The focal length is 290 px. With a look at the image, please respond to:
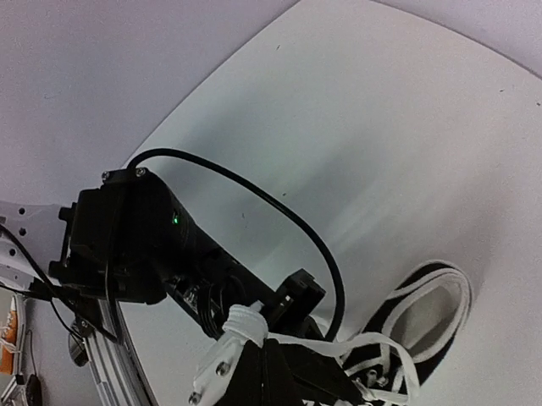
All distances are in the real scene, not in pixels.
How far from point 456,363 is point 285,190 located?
0.918ft

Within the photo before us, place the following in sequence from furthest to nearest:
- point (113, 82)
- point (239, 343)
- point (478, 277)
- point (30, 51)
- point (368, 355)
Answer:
1. point (113, 82)
2. point (30, 51)
3. point (478, 277)
4. point (368, 355)
5. point (239, 343)

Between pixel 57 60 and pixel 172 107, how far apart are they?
0.257 metres

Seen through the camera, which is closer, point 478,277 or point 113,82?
point 478,277

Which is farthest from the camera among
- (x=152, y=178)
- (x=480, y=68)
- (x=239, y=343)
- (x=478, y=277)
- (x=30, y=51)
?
(x=30, y=51)

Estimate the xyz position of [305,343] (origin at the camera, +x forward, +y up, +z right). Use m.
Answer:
(0.164, -0.086, 0.025)

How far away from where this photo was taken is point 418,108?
31.9 centimetres

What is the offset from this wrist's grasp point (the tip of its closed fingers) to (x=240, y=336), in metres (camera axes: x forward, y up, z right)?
(0.004, 0.005, -0.008)

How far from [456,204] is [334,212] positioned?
13.7 centimetres

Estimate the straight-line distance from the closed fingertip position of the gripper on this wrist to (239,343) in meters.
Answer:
0.010

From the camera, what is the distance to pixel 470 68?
0.979 feet

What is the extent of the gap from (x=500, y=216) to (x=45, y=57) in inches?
26.53

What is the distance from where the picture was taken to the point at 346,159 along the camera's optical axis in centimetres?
34.1

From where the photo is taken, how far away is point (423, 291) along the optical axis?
183 mm

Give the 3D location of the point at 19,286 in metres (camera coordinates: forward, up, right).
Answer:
(0.188, -0.074, -0.218)

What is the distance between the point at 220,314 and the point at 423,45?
1.439ft

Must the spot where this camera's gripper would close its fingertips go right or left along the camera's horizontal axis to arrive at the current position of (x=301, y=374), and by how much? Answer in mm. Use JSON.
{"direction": "right", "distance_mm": 23}

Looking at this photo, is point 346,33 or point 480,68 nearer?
point 480,68

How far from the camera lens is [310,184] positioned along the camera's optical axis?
0.353 meters

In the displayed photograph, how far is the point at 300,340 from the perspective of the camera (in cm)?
16.5

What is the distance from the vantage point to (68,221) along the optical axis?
19.7 centimetres

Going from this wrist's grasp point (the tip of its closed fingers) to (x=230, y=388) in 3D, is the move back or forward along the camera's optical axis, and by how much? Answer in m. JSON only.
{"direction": "back", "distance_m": 0.029}

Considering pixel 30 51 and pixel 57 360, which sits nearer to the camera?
pixel 30 51

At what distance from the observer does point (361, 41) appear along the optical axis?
401 millimetres

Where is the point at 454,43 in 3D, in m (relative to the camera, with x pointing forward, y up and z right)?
(0.321, 0.236, 0.278)

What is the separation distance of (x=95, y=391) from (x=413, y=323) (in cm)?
51.6

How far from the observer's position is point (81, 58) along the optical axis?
0.391 meters
